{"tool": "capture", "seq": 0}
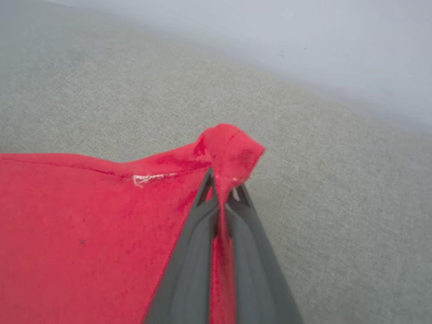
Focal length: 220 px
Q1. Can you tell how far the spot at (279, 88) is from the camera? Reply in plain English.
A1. In camera coordinates, the spot at (279, 88) has a depth of 29.5 cm.

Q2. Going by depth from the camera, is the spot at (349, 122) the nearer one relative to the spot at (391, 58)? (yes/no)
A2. Yes

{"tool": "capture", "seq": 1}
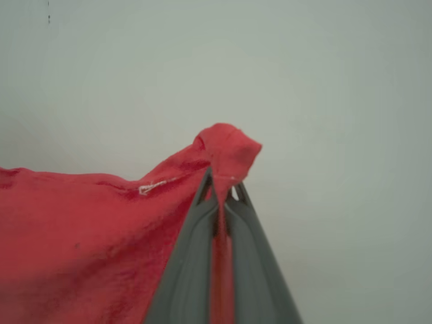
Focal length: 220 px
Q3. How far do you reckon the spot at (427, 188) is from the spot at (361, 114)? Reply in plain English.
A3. The estimated distance from the spot at (361, 114) to the spot at (427, 188) is 14.4 cm.

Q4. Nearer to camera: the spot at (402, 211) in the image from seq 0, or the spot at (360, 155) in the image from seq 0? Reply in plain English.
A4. Out of the spot at (402, 211) in the image from seq 0 and the spot at (360, 155) in the image from seq 0, closest to the camera is the spot at (402, 211) in the image from seq 0.

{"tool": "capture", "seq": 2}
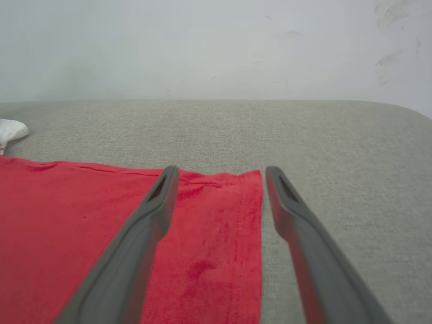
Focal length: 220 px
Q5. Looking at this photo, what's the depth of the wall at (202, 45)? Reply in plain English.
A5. Seen from the camera, the wall at (202, 45) lies at a depth of 45.7 cm.

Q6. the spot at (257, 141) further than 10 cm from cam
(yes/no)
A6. Yes

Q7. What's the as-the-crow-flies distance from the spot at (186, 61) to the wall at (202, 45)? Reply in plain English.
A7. The 3D distance between the spot at (186, 61) and the wall at (202, 45) comes to 5.1 cm.

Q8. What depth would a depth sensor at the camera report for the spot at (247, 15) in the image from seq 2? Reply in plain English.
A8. The camera depth at the spot at (247, 15) in the image from seq 2 is 41.7 cm.

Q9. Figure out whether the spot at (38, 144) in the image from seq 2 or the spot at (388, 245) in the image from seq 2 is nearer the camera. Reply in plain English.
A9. In the comparison between the spot at (388, 245) in the image from seq 2 and the spot at (38, 144) in the image from seq 2, the closer to the camera is the spot at (388, 245) in the image from seq 2.

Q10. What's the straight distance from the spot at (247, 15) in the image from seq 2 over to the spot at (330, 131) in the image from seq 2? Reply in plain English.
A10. The spot at (330, 131) in the image from seq 2 lies at a distance from the spot at (247, 15) in the image from seq 2 of about 29.7 cm.

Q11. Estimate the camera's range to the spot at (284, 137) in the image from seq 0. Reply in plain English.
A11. The distance between the lens and the spot at (284, 137) in the image from seq 0 is 24.2 cm.

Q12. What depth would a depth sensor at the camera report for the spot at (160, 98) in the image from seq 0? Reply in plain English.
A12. The picture puts the spot at (160, 98) in the image from seq 0 at a depth of 27.0 cm.

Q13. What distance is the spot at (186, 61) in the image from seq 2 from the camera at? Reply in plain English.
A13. The estimated depth of the spot at (186, 61) in the image from seq 2 from the camera is 48.1 cm.

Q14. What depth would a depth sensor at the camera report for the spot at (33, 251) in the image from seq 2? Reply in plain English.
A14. In camera coordinates, the spot at (33, 251) in the image from seq 2 has a depth of 15.9 cm.

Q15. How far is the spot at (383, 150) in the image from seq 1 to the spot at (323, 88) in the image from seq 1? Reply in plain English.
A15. Between the spot at (383, 150) in the image from seq 1 and the spot at (323, 88) in the image from seq 1, the distance is 12.2 cm.

